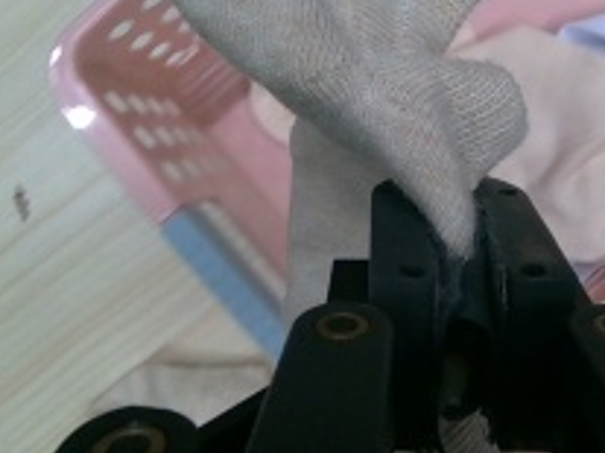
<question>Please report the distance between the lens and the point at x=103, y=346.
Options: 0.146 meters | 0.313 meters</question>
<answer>0.313 meters</answer>
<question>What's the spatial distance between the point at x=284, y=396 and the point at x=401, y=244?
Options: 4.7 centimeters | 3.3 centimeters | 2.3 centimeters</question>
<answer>3.3 centimeters</answer>
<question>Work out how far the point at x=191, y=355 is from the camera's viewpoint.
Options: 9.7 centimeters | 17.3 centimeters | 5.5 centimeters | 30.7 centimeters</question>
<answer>30.7 centimeters</answer>
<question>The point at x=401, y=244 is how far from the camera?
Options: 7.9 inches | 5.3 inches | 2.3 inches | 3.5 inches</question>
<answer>3.5 inches</answer>
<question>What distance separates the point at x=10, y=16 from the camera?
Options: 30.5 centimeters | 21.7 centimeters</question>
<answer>30.5 centimeters</answer>
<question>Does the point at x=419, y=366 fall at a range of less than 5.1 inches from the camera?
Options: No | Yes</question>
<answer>Yes</answer>
